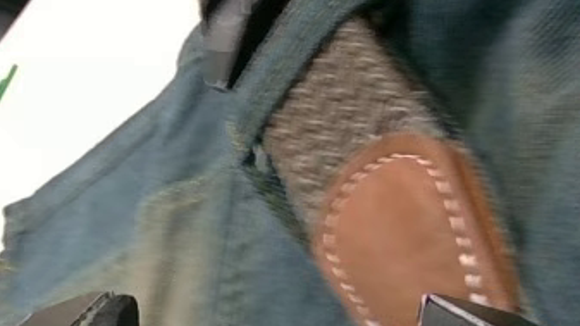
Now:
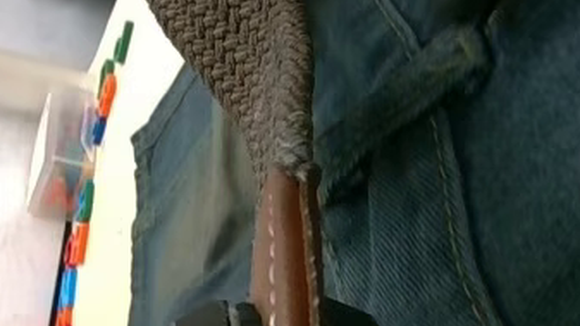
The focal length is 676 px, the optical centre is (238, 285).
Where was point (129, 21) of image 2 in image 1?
[16, 64]
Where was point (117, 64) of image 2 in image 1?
out of view
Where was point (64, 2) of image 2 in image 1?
out of view
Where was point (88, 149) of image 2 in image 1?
out of view
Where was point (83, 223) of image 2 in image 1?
out of view
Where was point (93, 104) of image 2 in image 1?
out of view
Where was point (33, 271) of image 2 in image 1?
out of view
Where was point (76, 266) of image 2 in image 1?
out of view
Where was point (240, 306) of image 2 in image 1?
on the gripper
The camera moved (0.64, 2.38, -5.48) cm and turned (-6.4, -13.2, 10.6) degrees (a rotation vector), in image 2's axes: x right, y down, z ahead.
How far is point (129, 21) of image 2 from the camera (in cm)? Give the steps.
In image 1: (16, 64)
Lens distortion: small
Without the rotation = (16, 64) rotated by (6.4, 13.2, -10.6) degrees = (131, 22)
Shift in x = 131 - 129 = 2 px, too small to triangulate
Estimated depth ~ 66.1 cm
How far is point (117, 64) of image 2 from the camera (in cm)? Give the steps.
In image 1: out of view, so can't triangulate
Estimated depth ~ 68.9 cm
